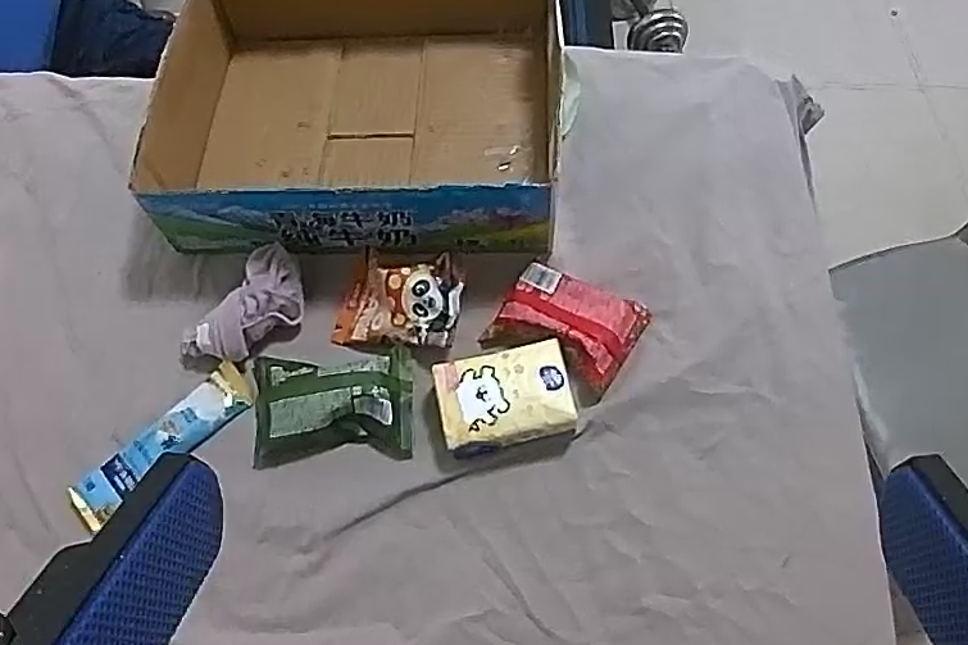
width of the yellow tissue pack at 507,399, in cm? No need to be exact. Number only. 9
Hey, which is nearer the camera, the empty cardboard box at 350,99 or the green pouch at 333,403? green pouch
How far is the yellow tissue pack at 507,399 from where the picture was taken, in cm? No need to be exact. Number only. 52
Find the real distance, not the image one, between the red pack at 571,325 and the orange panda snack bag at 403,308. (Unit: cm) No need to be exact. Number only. 12
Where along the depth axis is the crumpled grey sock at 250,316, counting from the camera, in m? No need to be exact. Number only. 0.56
